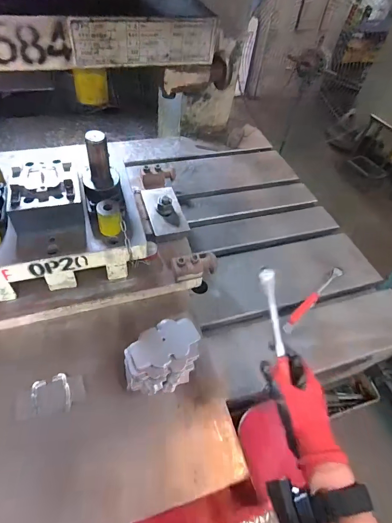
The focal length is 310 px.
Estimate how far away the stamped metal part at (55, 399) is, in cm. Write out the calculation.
Opposite edges: (15, 404), (85, 388)
Actual span ≈ 11.8 cm
Span in the image = √((85 − 15)² + (404 − 388)²) = 72 px
Distance = focal length × actual span / span in the image = 310 × 11.8 / 72 = 50.8 cm
